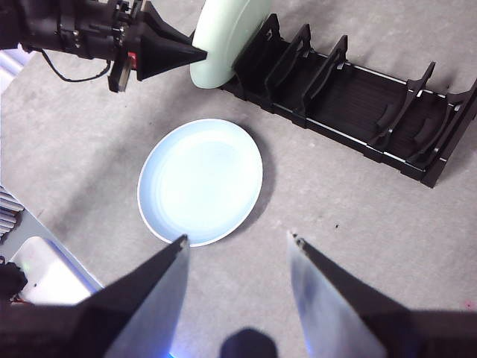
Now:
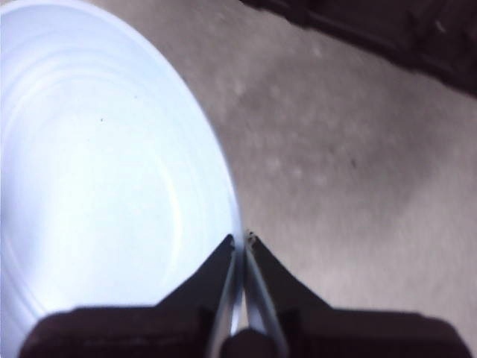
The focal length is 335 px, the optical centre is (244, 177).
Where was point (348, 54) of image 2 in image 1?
[331, 147]
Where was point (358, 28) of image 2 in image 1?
[338, 130]
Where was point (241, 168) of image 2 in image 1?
[245, 223]
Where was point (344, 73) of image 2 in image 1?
[328, 159]
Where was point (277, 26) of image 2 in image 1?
[281, 125]
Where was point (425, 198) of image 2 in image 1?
[387, 253]
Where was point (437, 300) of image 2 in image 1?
hidden
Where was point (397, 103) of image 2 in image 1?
[365, 182]
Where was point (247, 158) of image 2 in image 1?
[251, 216]
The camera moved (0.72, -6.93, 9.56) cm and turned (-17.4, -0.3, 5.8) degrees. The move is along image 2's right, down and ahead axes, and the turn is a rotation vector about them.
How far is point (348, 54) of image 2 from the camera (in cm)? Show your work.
In image 1: (331, 147)
Lens distortion: small
Corrected for the turn = (331, 147) rotated by (17.4, 0.3, -5.8) degrees = (331, 28)
Disparity in y = 28 - 54 = -26 px
Pixels from centre = 28 - 177 = -149 px
Depth = (focal length * move down - pixels from centre * move ahead) / disparity = (335 * (-6.93) - (-149) * 9.56) / (-26) = (-2321.55 - (-1424.44)) / (-26) = -897.11 / (-26) = 34.5 cm
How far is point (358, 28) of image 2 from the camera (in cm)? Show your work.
In image 1: (338, 130)
Lens distortion: small
Corrected for the turn = (338, 130) rotated by (17.4, 0.3, -5.8) degrees = (338, 7)
Disparity in y = 7 - 28 = -21 px
Pixels from centre = 7 - 177 = -170 px
Depth = (focal length * move down - pixels from centre * move ahead) / disparity = (335 * (-6.93) - (-170) * 9.56) / (-21) = (-2321.55 - (-1625.2)) / (-21) = -696.35 / (-21) = 33.2 cm
